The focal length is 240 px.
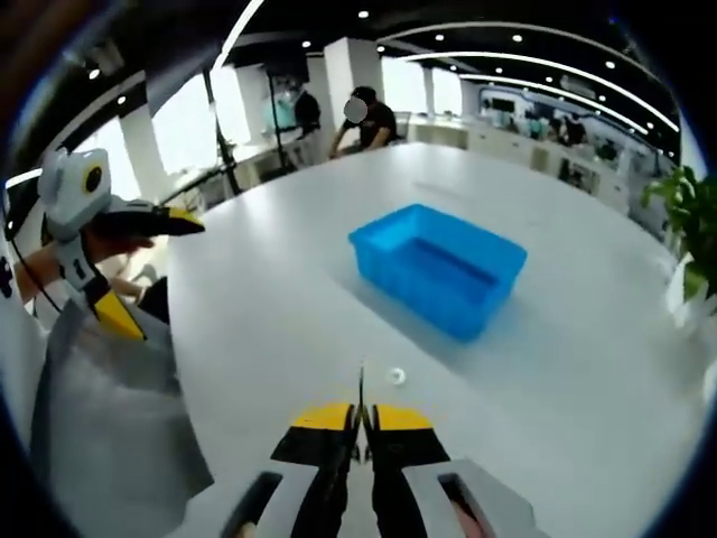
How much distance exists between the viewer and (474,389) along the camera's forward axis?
16.8 centimetres

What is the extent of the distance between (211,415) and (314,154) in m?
2.496

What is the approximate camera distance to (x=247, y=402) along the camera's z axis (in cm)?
17.8

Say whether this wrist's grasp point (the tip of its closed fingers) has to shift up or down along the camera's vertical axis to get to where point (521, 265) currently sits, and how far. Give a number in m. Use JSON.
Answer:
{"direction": "up", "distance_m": 0.084}

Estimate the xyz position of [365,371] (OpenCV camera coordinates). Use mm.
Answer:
(4, 73, 195)

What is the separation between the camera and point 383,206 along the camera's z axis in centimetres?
43.5

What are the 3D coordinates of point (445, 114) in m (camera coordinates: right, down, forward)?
(1.885, -3.875, 4.041)

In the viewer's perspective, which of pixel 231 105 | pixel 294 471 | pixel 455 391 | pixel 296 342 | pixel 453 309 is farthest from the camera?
pixel 231 105

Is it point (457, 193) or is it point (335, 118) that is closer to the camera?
point (457, 193)

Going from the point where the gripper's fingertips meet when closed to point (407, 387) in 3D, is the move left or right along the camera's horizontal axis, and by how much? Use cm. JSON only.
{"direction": "right", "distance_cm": 3.3}

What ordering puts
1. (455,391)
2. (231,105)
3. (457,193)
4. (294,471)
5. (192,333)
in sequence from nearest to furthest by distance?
(294,471), (455,391), (192,333), (457,193), (231,105)

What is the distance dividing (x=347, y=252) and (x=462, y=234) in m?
0.156

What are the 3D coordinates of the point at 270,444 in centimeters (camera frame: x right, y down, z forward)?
(-7.3, 12.6, 15.0)

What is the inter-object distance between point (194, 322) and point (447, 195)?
1.692 feet

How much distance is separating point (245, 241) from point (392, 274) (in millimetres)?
307

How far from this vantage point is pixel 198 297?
297 mm

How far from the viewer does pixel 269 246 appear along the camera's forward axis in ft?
1.226

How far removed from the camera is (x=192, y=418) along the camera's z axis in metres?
0.162

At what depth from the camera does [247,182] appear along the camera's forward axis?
2.397 metres

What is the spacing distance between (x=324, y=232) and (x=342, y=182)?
27.8 centimetres

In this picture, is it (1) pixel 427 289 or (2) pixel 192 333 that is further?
(2) pixel 192 333

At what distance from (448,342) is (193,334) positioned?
29.8 centimetres

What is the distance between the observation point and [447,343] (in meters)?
0.205

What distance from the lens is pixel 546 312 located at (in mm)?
211

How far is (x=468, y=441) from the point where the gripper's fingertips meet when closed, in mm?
94

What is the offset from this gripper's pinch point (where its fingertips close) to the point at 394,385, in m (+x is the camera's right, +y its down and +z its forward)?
(0.024, 0.019, 0.057)

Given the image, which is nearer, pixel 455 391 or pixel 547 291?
pixel 455 391
